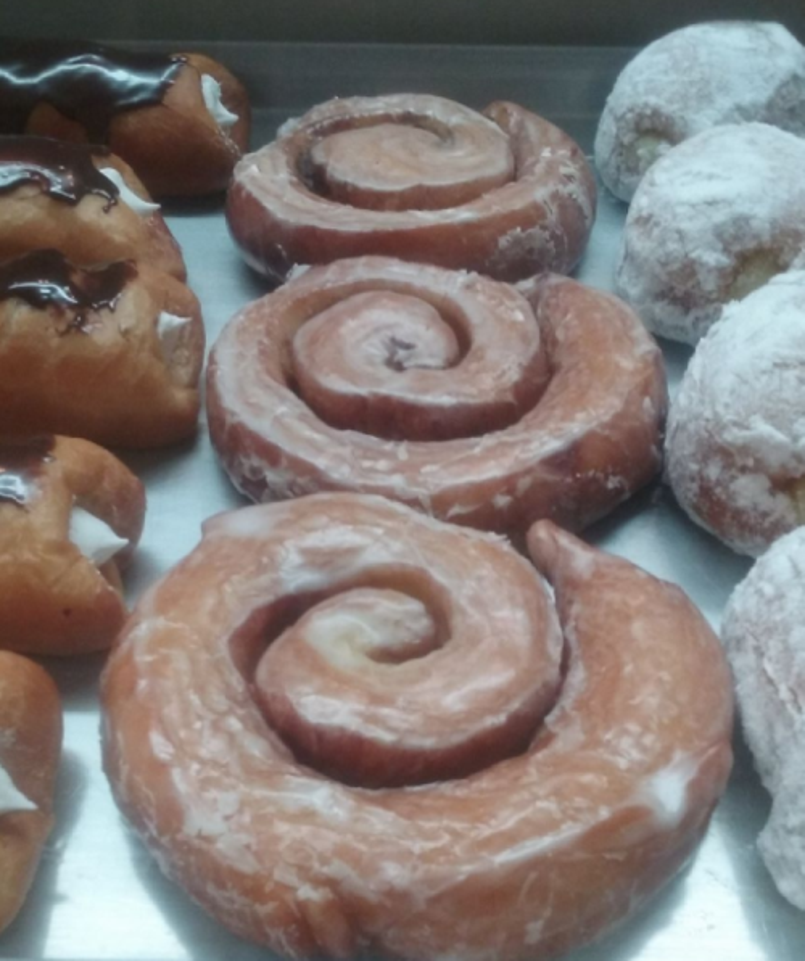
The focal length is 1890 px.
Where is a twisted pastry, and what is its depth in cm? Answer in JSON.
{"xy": [440, 387], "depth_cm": 49.5}
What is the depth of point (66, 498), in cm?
46.0
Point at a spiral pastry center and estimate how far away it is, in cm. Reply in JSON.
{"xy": [411, 164], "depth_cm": 57.4}
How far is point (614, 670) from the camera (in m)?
0.430
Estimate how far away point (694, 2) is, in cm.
63.3
